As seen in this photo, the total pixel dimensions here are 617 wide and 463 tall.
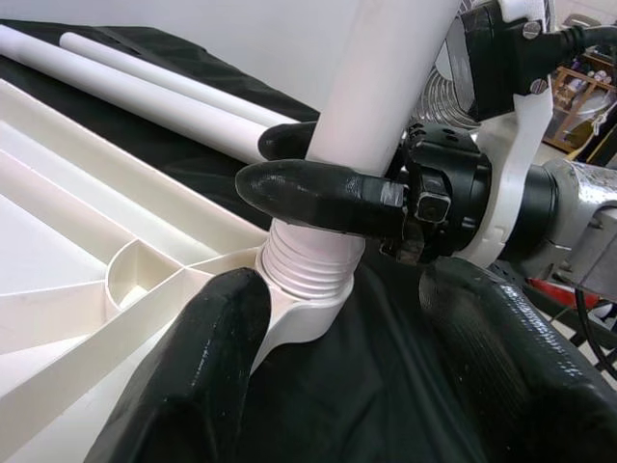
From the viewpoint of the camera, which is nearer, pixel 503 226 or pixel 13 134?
pixel 503 226

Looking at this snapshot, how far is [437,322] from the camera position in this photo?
3.54 inches

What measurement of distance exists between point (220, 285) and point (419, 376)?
19.0 cm

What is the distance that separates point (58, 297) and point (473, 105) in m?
0.190

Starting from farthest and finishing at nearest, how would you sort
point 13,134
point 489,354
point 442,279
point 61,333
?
1. point 13,134
2. point 61,333
3. point 442,279
4. point 489,354

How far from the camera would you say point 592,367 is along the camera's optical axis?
0.061 metres

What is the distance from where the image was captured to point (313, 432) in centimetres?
19.1

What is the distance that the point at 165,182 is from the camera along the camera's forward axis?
0.792ft

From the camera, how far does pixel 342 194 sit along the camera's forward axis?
152mm

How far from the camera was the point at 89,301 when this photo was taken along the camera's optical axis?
0.570ft

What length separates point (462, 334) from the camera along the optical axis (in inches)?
3.10

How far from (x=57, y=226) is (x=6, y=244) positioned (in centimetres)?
2.5

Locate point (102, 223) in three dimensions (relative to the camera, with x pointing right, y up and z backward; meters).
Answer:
(-0.110, 0.005, -0.207)

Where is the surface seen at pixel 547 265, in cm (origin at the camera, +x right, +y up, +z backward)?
(10.5, -1.5, -17.7)

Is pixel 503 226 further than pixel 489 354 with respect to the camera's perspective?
Yes

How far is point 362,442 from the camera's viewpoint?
0.195 m

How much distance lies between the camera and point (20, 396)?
0.130 m

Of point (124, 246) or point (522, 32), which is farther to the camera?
point (124, 246)

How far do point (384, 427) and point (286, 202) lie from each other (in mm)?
131

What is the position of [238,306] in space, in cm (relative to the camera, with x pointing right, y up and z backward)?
(-1.5, -1.5, -7.9)

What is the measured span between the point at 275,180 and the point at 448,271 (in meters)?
0.088

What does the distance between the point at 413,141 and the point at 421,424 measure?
0.150 metres

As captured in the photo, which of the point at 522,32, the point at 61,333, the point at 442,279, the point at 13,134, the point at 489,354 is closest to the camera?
the point at 489,354
